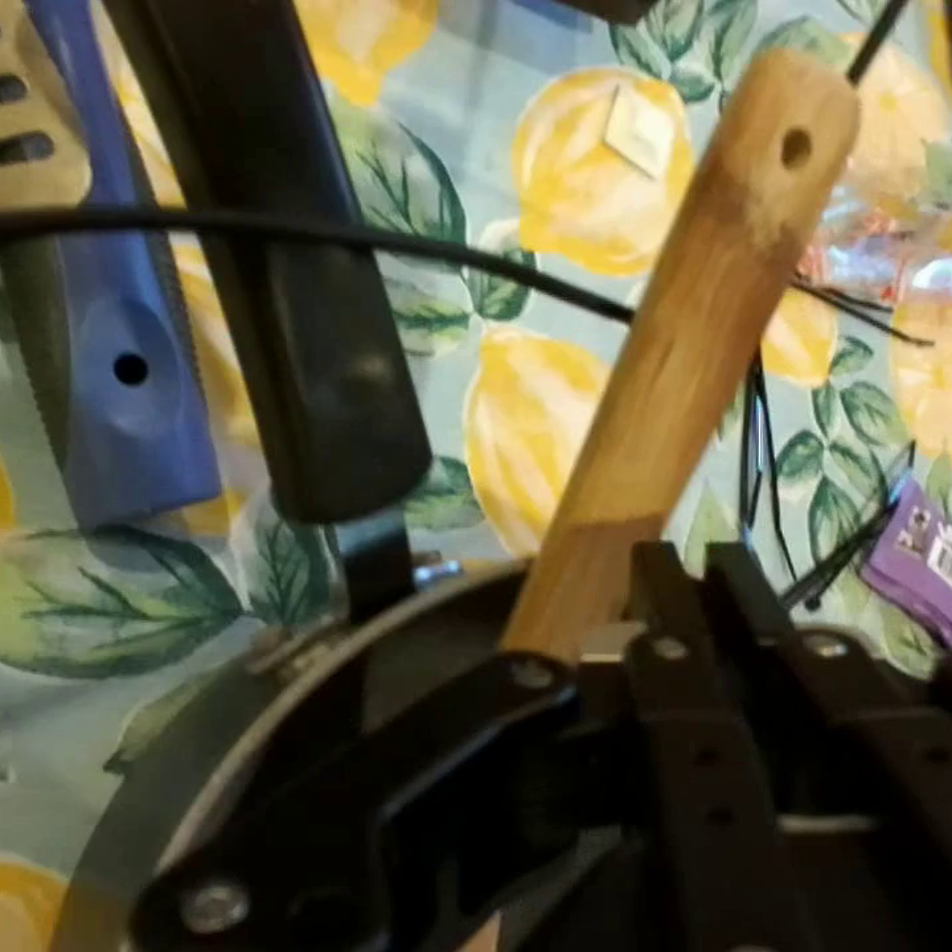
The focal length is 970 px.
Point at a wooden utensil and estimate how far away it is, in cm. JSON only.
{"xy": [678, 352], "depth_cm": 16.8}
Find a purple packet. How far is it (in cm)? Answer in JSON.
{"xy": [935, 567], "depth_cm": 36.7}
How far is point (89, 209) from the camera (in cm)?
19.3
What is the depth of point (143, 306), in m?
0.203
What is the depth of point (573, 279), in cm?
30.8
